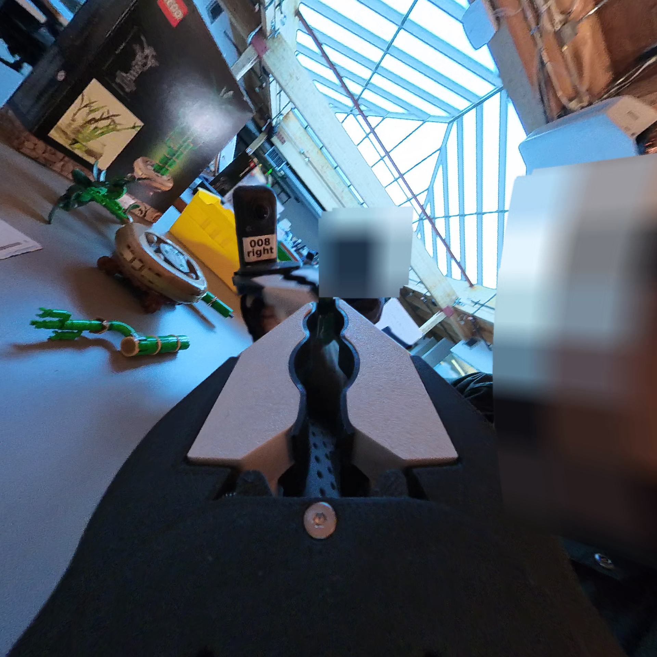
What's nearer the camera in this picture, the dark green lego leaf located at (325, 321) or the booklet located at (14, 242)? The dark green lego leaf.
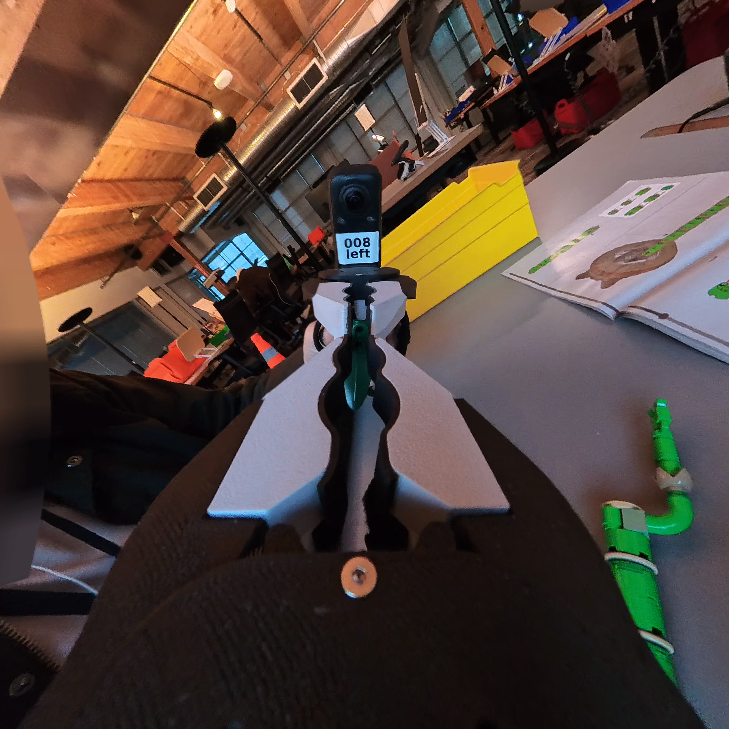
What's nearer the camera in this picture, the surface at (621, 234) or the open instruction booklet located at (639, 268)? The open instruction booklet located at (639, 268).
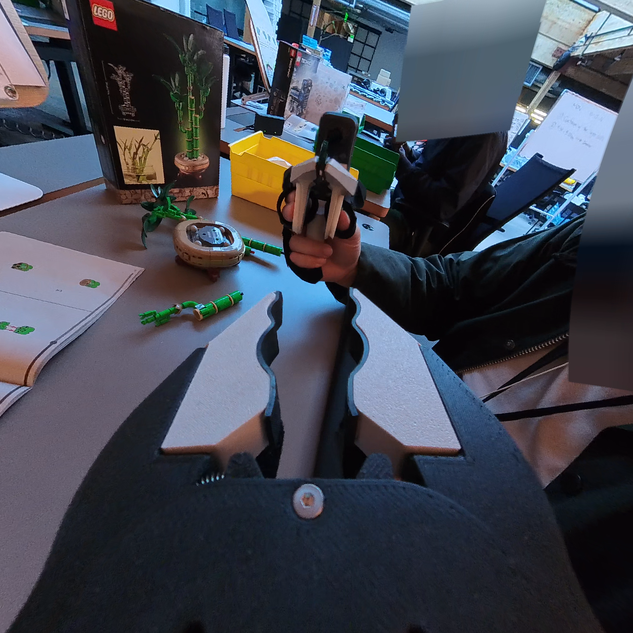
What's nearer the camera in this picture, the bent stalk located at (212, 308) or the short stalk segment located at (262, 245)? The bent stalk.
